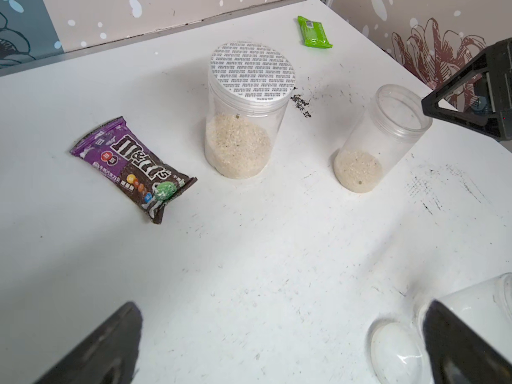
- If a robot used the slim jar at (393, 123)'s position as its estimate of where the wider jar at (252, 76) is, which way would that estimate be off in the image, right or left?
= right
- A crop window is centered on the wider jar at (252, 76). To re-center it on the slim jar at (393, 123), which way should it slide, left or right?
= right
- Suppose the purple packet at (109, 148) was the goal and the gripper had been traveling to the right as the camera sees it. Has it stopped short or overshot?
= overshot
